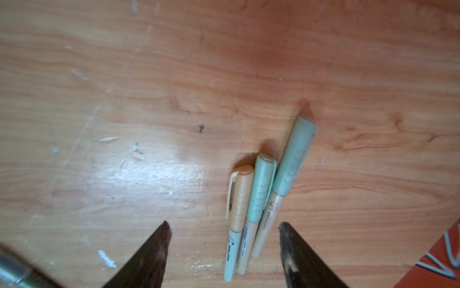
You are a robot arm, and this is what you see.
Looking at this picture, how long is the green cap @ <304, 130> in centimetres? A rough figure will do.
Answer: Around 6 cm, longest side.
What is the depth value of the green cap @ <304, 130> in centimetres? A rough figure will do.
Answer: Depth: 10 cm.
